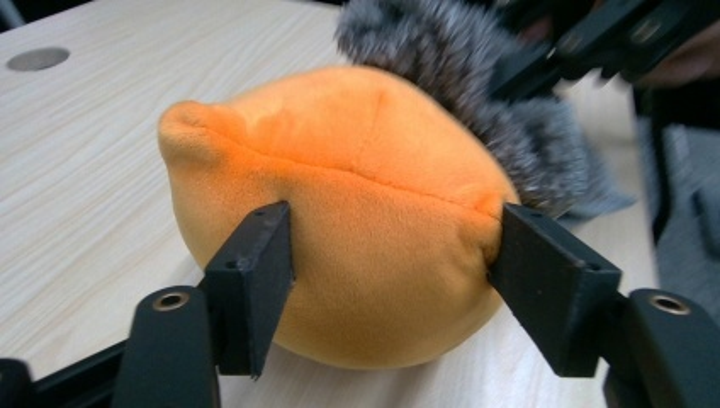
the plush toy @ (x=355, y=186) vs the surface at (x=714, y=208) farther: the surface at (x=714, y=208)
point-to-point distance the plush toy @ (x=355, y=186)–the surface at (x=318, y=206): 0.4 inches
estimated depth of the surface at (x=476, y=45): 5.1 inches
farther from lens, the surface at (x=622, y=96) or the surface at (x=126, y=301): the surface at (x=622, y=96)
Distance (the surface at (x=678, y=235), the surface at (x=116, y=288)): 54.4 inches
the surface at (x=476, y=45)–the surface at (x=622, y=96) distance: 11.3 inches
